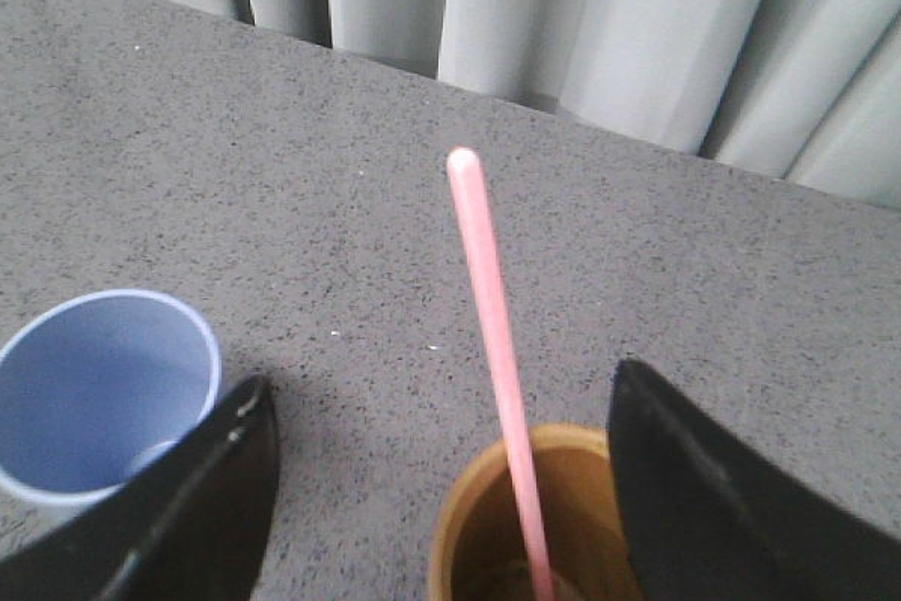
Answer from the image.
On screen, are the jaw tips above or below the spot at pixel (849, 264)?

below

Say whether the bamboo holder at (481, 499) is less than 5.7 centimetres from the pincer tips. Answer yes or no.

no

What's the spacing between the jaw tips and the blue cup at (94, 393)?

22.3 centimetres

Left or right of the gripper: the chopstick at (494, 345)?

right

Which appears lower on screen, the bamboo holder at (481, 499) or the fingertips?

the bamboo holder at (481, 499)

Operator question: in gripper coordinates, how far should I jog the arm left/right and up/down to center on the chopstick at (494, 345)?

right by 1.2 centimetres, down by 3.2 centimetres

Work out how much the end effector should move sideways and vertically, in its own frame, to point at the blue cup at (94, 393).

left by 13.7 centimetres, down by 9.3 centimetres

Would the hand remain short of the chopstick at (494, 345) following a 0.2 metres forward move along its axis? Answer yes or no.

no

